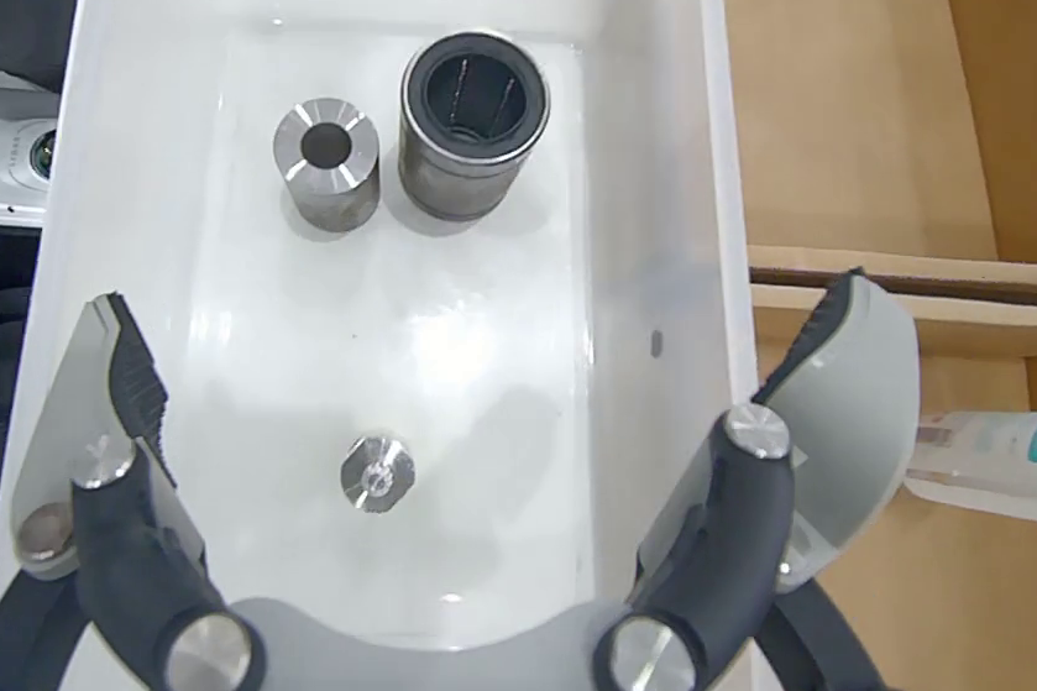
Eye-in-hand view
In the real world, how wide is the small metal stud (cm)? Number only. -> 2.5
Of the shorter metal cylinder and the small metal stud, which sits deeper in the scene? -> shorter metal cylinder
